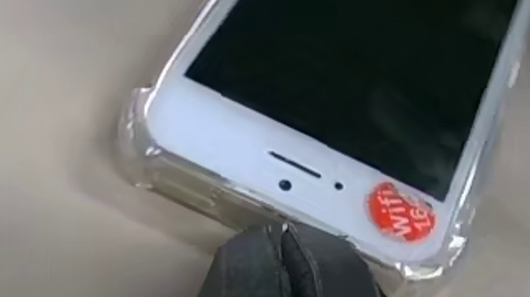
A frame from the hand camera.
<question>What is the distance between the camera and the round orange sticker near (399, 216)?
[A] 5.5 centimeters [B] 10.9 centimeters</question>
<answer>[B] 10.9 centimeters</answer>
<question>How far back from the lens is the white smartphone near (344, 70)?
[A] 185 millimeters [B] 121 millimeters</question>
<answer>[B] 121 millimeters</answer>
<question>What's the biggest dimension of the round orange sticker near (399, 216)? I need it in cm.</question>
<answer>1.1 centimeters</answer>
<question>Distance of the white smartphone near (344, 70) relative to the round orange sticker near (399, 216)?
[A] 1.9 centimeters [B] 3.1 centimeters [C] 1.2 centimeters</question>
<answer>[B] 3.1 centimeters</answer>
